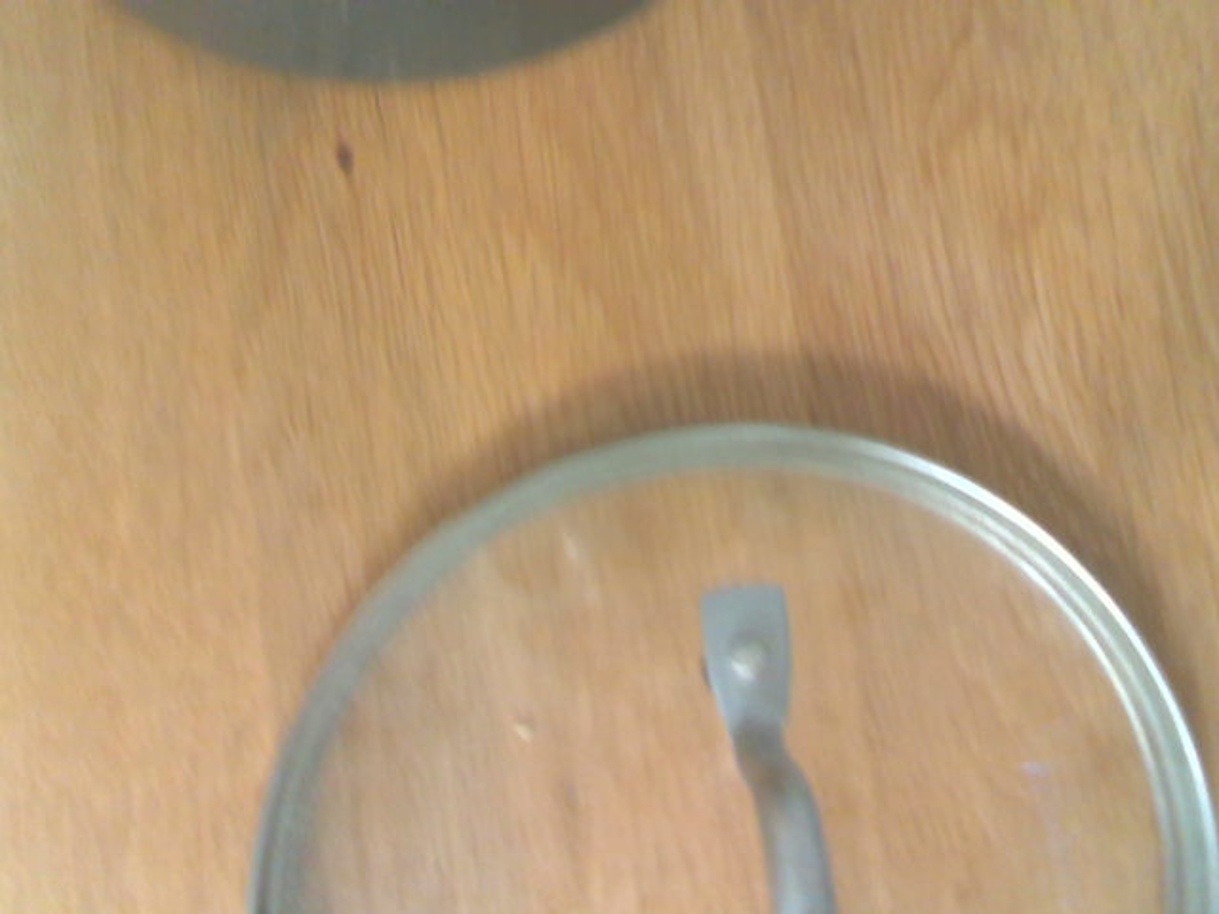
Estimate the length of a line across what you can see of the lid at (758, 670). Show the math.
Physical size ~ 15.0 cm
Edge pixels: (322, 670), (1157, 670)
Size in pixels = 1157 - 322 = 835 px
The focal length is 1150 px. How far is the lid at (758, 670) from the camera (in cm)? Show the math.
Depth = focal length * physical size / size in pixels = 1150 * 15.0 / 835 = 20.7 cm
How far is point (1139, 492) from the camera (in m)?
0.22
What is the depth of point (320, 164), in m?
0.21
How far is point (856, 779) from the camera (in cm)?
21.0
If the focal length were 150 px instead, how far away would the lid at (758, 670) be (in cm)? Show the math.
Depth = focal length * physical size / size in pixels = 150 * 15.0 / 835 = 2.7 cm
